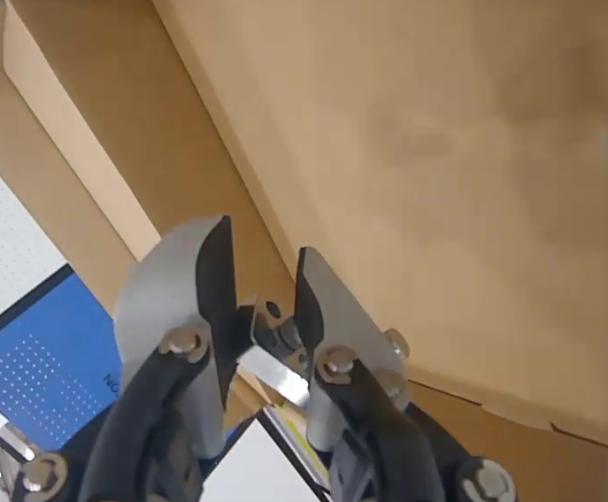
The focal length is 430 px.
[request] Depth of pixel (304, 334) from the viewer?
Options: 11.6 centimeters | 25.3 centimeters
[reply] 11.6 centimeters
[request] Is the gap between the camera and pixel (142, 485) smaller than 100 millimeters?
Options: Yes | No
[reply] Yes
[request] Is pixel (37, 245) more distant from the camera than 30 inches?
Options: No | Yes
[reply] Yes
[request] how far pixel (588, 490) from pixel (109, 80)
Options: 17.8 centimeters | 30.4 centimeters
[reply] 30.4 centimeters
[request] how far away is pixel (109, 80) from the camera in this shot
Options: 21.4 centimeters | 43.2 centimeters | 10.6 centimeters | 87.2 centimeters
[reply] 21.4 centimeters
